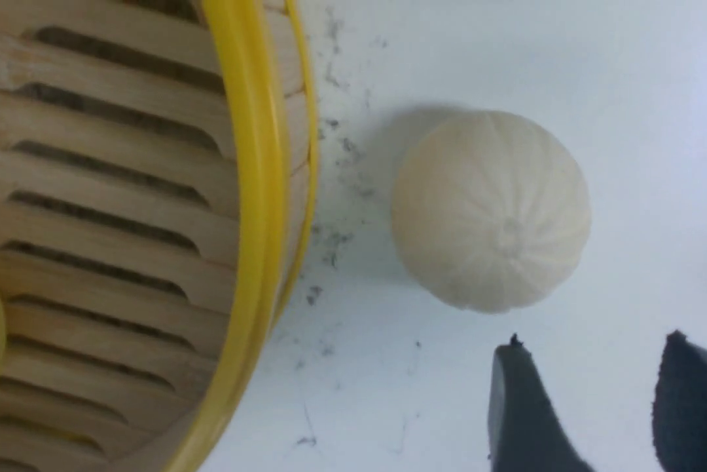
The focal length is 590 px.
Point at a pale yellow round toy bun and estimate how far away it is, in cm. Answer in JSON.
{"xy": [490, 192], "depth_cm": 14.1}
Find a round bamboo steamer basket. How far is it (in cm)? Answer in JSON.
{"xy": [124, 115], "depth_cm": 15.4}
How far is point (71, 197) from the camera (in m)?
0.158
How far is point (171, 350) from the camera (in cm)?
16.9
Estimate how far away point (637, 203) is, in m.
0.172
